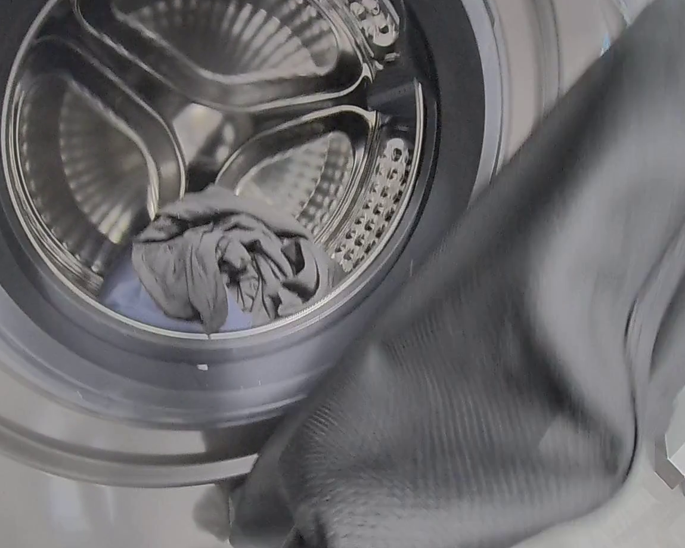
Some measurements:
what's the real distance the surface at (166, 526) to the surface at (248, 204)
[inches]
12.8 in.
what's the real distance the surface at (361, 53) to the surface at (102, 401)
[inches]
20.8 in.
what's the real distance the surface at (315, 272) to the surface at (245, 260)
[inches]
2.6 in.
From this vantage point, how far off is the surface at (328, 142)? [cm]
47.4 cm.
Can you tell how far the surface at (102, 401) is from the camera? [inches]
5.5 in.
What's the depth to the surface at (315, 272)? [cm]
27.8 cm.
